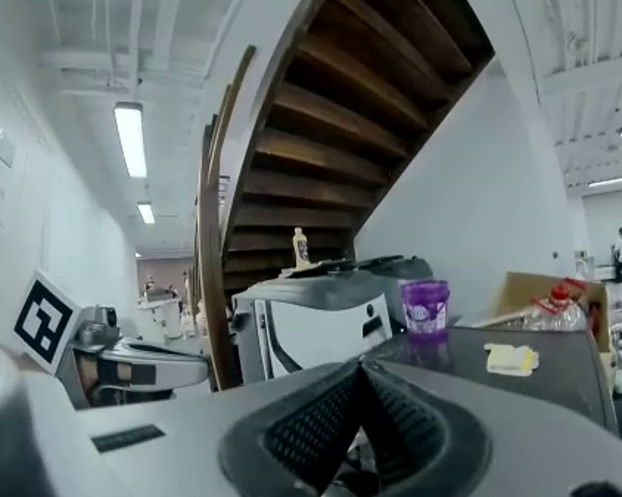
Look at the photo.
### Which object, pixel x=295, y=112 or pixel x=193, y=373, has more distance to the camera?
Pixel x=295, y=112 is further.

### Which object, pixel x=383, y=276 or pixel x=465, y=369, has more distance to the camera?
Pixel x=383, y=276 is further.

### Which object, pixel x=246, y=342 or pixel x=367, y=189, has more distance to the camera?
Pixel x=367, y=189 is further.

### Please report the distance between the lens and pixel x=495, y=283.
Estimated at 114.3cm.

